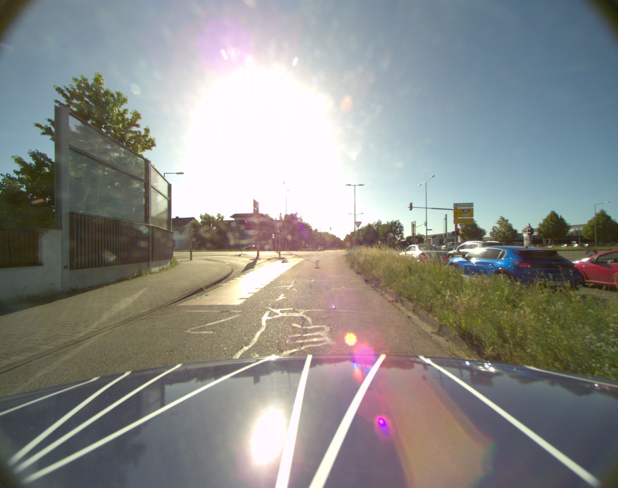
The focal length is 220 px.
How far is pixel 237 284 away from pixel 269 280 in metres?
1.40

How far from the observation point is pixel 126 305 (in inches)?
238

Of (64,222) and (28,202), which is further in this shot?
(28,202)

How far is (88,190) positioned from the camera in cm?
772

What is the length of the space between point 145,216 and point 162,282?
11.6ft

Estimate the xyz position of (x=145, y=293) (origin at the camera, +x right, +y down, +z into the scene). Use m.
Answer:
(-5.55, 1.58, 7.31)

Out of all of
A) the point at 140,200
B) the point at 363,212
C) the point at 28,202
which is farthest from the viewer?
the point at 363,212

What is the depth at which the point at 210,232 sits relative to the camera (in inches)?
2295

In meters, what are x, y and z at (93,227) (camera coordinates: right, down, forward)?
(-7.30, -0.64, 7.31)

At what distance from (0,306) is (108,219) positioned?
12.9 ft

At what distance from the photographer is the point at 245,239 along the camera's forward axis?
213 ft

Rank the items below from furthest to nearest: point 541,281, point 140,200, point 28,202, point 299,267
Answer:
1. point 299,267
2. point 140,200
3. point 28,202
4. point 541,281

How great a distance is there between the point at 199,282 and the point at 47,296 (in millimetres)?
4191

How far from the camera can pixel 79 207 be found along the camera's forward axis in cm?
848

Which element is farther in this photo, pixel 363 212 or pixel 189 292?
pixel 363 212

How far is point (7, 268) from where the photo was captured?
17.6 ft

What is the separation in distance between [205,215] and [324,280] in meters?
57.4

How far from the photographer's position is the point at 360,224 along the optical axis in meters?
24.4

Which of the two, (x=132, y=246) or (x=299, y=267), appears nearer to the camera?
(x=132, y=246)

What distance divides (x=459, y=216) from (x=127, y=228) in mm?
28094

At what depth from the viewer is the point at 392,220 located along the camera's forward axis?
7801 cm

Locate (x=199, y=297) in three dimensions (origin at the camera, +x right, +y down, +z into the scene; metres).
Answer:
(-3.70, 1.71, 7.26)

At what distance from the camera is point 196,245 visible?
65.4m
